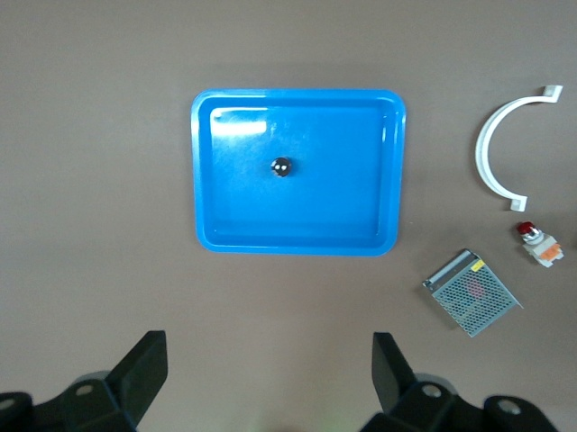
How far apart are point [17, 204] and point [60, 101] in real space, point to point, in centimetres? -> 20.6cm
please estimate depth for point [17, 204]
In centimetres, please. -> 62.0cm
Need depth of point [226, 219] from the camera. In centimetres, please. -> 61.0cm
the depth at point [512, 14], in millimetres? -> 525mm
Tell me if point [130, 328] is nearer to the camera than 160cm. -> yes
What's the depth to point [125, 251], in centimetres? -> 63.1cm
